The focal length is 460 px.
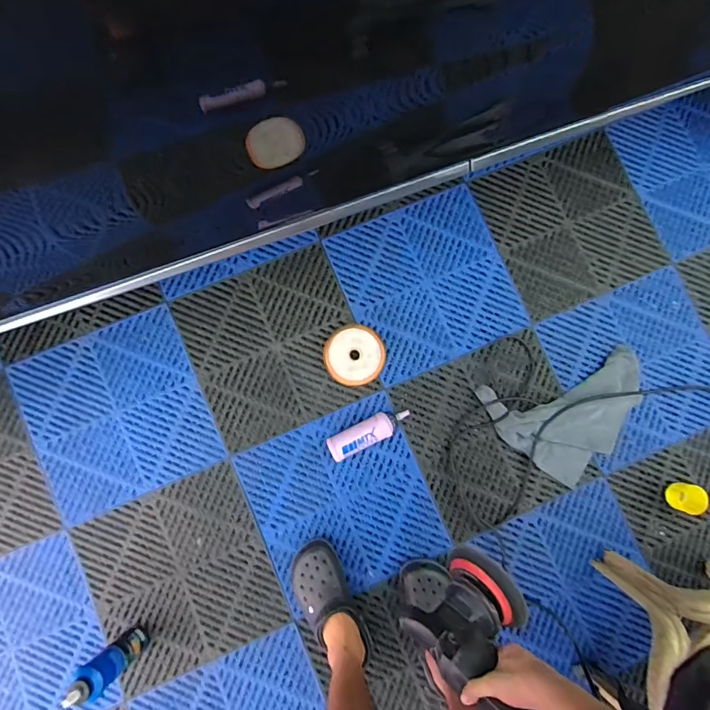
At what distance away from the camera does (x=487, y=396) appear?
1097mm

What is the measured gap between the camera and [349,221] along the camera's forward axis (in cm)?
113.8

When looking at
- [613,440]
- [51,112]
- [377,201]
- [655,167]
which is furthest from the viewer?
[655,167]

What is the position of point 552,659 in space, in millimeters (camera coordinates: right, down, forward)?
(443, 683, 1023)

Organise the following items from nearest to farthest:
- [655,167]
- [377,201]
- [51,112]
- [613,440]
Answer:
[377,201] < [51,112] < [613,440] < [655,167]

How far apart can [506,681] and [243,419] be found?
0.730 meters

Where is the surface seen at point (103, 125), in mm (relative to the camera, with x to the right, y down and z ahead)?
(-564, -514, 1020)

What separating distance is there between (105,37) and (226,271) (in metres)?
0.521

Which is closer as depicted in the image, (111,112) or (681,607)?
(681,607)

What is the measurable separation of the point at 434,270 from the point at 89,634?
115.4cm

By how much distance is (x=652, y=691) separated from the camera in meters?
0.800

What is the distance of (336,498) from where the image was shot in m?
1.075

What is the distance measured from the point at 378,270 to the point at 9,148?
85.3cm

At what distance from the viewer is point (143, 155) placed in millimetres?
1069

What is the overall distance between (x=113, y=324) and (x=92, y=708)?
84.1 cm

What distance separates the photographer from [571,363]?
3.771ft

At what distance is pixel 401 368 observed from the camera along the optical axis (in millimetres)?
1114

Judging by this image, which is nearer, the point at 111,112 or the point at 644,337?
the point at 111,112

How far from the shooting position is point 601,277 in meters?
1.157

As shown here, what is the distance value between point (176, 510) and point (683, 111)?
1.652 m

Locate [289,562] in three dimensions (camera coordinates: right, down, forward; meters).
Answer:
(-0.151, 0.476, 1.046)

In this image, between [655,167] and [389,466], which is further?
[655,167]

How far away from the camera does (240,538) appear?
3.461 ft
